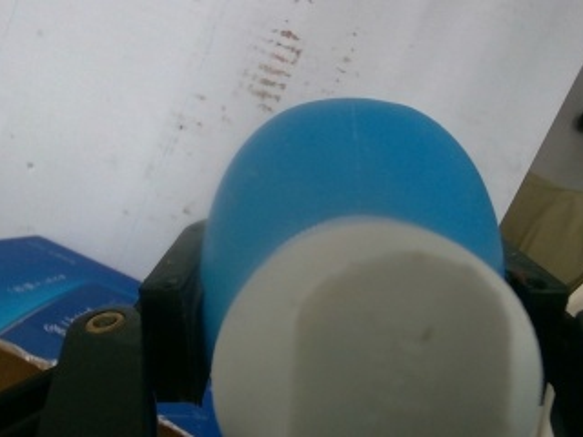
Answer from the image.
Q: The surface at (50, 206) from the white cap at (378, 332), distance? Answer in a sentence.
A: Measured point to point, the surface at (50, 206) and the white cap at (378, 332) are 16 inches apart.
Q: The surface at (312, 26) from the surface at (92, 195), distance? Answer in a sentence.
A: Measured point to point, the surface at (312, 26) and the surface at (92, 195) are 10 inches apart.
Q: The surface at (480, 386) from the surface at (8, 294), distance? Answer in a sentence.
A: Measured point to point, the surface at (480, 386) and the surface at (8, 294) are 12 inches apart.
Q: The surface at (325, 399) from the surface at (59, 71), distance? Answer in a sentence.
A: Measured point to point, the surface at (325, 399) and the surface at (59, 71) are 16 inches apart.
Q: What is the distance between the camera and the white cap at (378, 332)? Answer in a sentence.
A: The white cap at (378, 332) sits 2 inches from the camera.
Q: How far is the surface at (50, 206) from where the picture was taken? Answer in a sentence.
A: Along the camera's viewing axis, the surface at (50, 206) is 15 inches out.
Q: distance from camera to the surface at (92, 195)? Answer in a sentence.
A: Along the camera's viewing axis, the surface at (92, 195) is 14 inches out.
